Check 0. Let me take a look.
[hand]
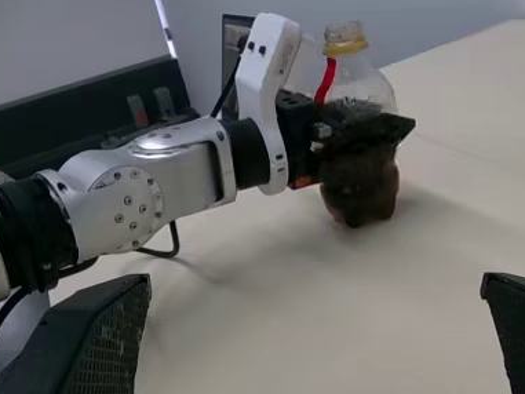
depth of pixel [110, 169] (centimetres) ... 32
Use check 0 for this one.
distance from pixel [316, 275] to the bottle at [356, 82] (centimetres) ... 14
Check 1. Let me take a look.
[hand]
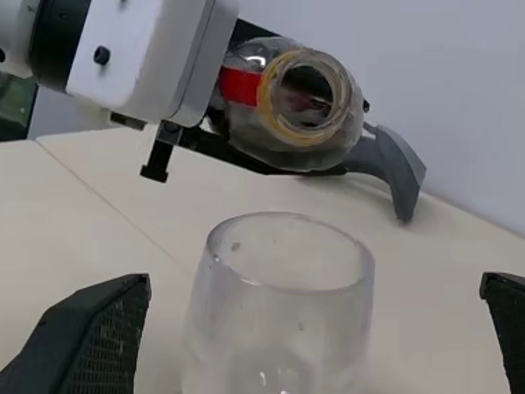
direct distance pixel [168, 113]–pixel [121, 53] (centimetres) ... 2
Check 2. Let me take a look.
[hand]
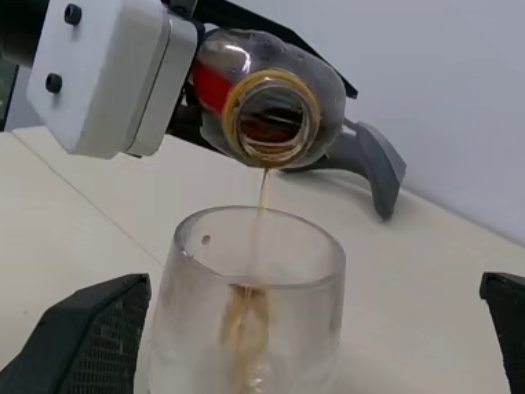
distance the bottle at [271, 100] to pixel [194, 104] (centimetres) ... 3
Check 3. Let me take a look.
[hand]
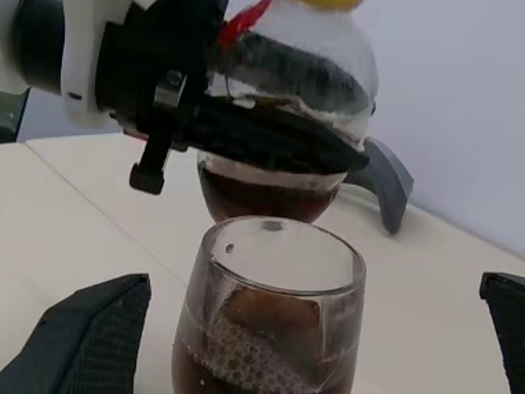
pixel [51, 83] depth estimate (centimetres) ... 22
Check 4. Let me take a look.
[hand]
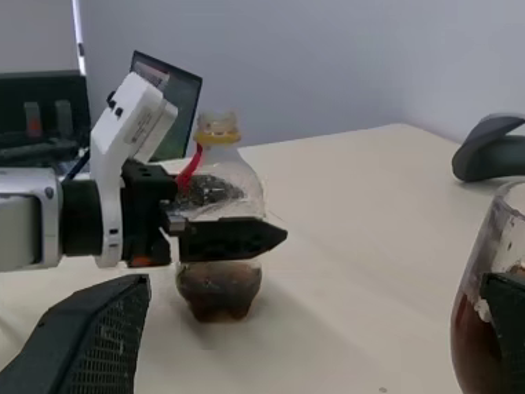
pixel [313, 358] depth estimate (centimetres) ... 37
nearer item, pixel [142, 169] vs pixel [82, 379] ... pixel [82, 379]
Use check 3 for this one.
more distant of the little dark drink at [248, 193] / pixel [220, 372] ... little dark drink at [248, 193]
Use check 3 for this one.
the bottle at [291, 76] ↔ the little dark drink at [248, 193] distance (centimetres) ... 5
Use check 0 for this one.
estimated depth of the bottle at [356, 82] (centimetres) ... 39
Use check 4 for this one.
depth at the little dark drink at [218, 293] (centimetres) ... 39
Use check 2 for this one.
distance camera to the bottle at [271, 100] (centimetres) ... 16
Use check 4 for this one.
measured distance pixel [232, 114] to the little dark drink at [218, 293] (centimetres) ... 13
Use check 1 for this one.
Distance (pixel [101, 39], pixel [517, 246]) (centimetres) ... 56
